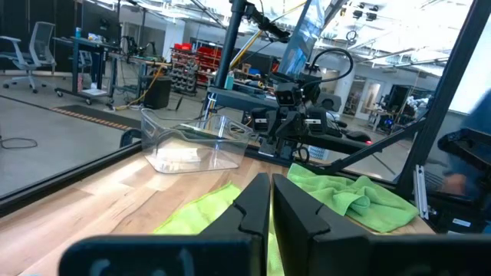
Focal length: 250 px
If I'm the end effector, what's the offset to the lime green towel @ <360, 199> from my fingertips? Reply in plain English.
Shift 8.0 in to the right, 8.3 in down and 12.1 in forward.
